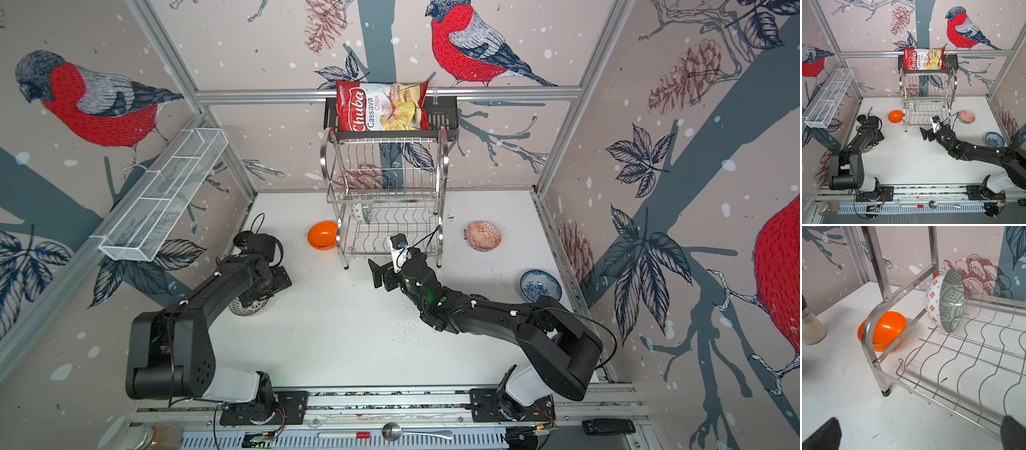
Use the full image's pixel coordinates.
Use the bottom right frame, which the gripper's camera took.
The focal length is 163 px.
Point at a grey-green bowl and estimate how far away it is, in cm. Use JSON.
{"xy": [948, 302], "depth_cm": 38.1}
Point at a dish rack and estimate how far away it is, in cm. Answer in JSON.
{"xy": [876, 252], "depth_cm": 21.4}
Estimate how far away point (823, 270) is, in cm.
60.4
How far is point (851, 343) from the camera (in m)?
0.43
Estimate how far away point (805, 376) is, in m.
0.37
